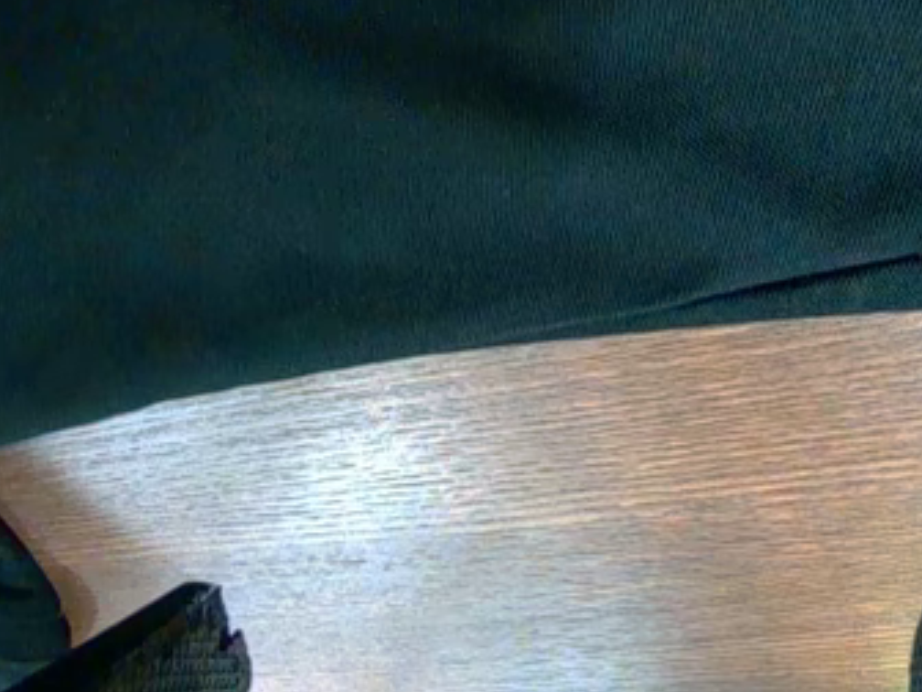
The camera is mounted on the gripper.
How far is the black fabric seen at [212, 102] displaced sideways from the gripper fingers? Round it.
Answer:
Best guess: 7 cm left.
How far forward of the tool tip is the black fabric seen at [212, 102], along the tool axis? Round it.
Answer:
10 cm in the pointing direction.
